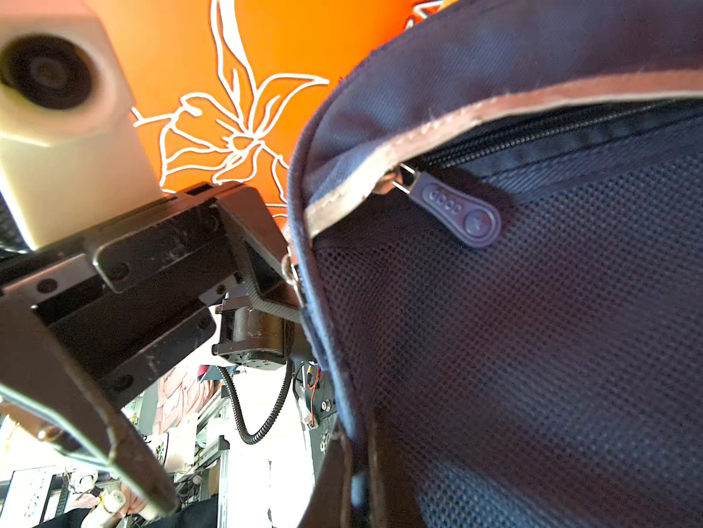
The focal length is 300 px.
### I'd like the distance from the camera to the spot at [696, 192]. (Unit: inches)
3.2 inches

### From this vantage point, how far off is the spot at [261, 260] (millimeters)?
160 millimeters

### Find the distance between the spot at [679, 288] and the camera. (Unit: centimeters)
8.0 centimeters

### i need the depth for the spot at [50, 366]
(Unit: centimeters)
9.4 centimeters

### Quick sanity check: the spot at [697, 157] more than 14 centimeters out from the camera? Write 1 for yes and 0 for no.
0

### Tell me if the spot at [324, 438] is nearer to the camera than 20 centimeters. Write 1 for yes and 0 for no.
0

